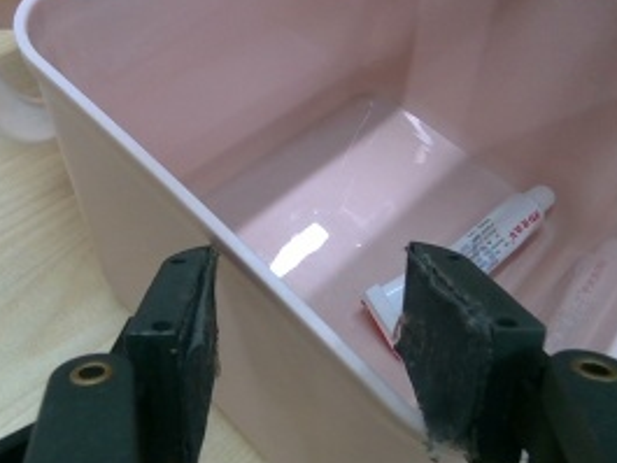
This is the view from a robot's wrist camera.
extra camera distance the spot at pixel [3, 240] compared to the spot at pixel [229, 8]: 3.3 centimetres.
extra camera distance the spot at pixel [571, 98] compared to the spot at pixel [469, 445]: 17.8 centimetres.
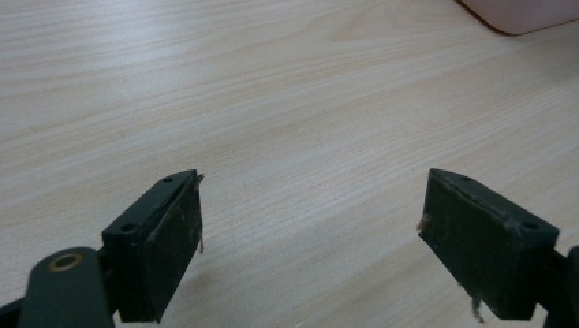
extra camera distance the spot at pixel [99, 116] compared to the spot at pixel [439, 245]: 5.5 centimetres.
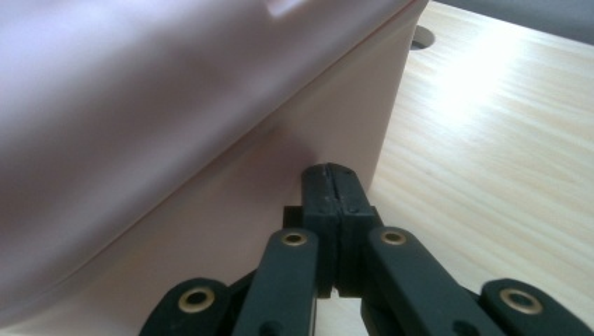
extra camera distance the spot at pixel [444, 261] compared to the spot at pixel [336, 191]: 8.1 centimetres.
